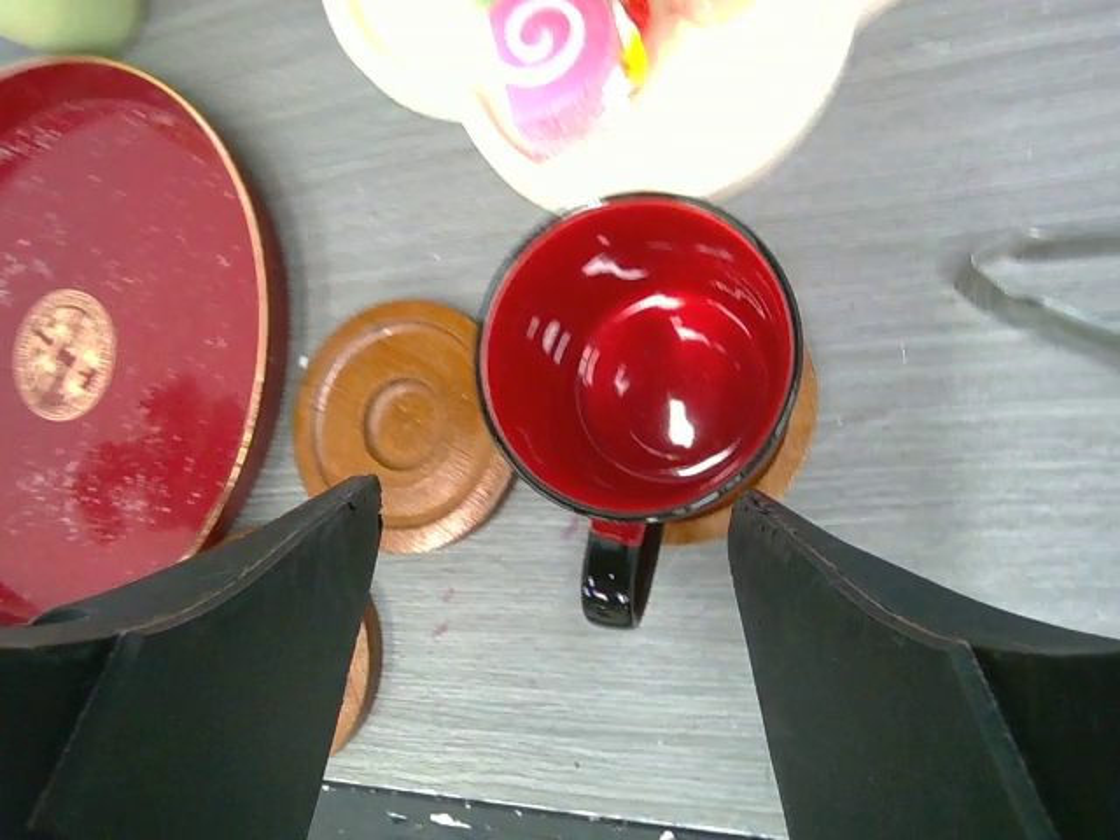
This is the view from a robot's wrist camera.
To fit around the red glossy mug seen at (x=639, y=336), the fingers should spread 3.3 in.
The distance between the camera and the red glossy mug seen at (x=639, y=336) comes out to 10.1 in.
